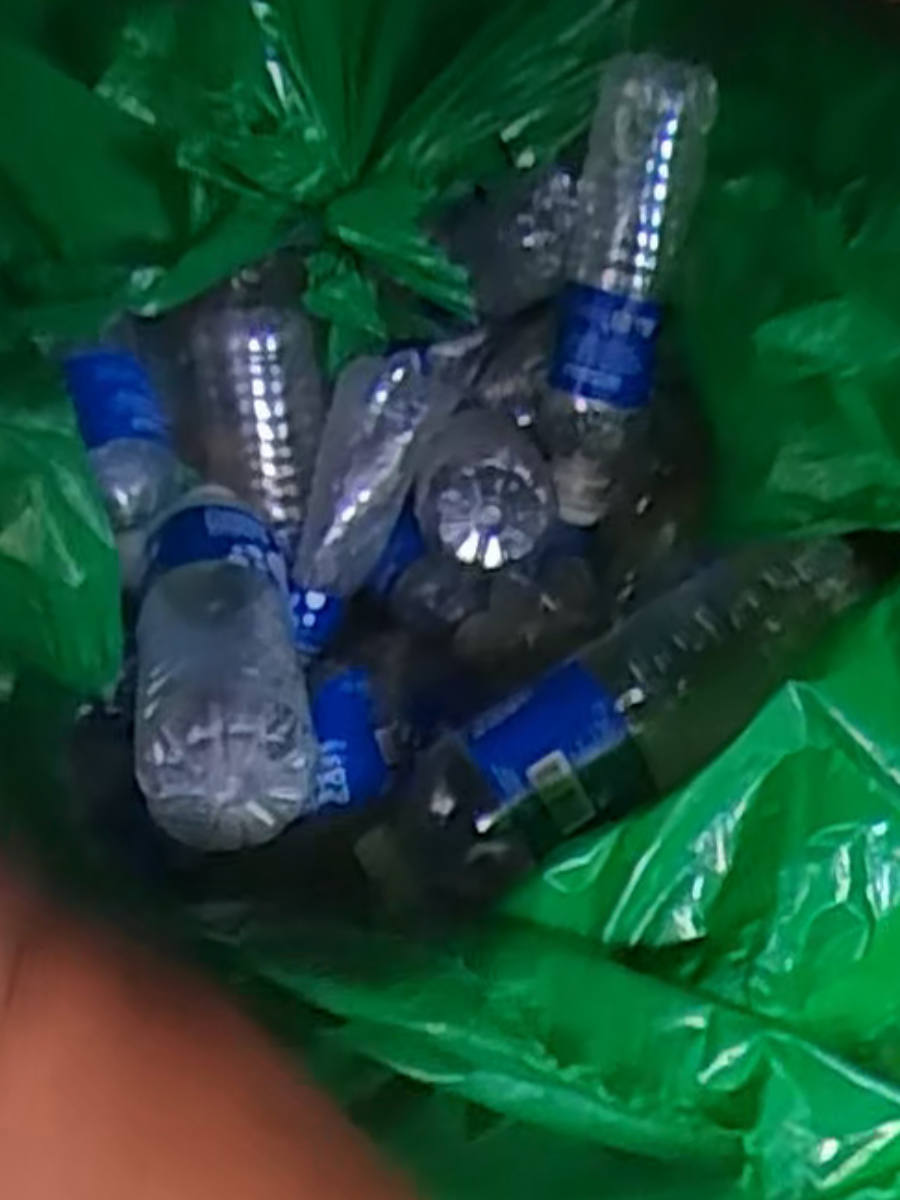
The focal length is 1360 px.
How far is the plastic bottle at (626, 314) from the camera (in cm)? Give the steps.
Edges: (667, 59), (563, 522)
True span: about 22.6 cm
Span in the image = sqrt((667 - 563)^2 + (522 - 59)^2) = 475 px
Depth = focal length * true span / span in the image = 1360 * 22.6 / 475 = 64.7 cm
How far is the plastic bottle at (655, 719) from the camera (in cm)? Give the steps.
Edges: (383, 878), (869, 554)
True span: about 21.4 cm
Span in the image = sqrt((869 - 383)^2 + (878 - 554)^2) = 584 px
Depth = focal length * true span / span in the image = 1360 * 21.4 / 584 = 49.8 cm
